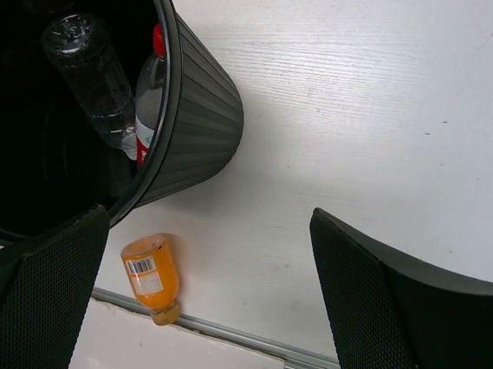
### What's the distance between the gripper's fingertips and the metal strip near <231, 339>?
39.4 cm

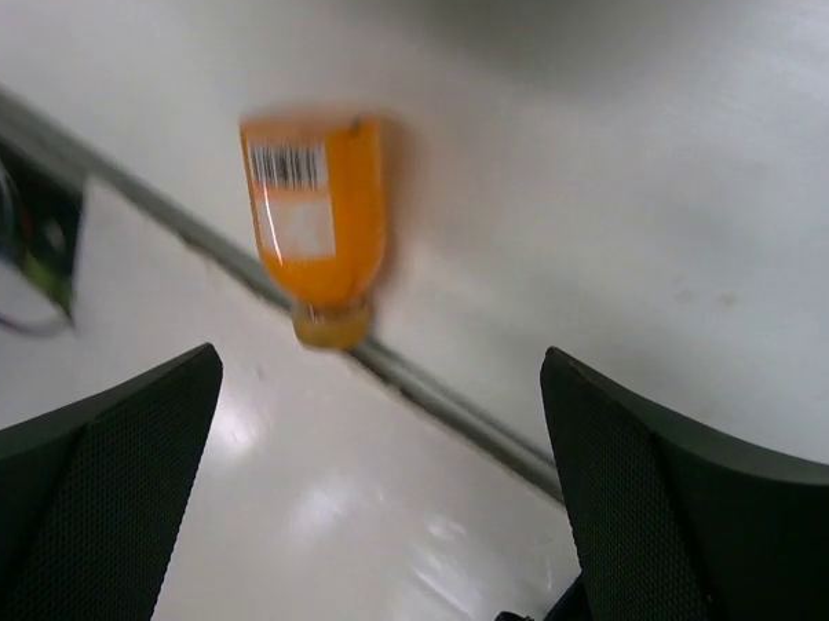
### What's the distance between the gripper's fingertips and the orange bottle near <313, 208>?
10.0 cm

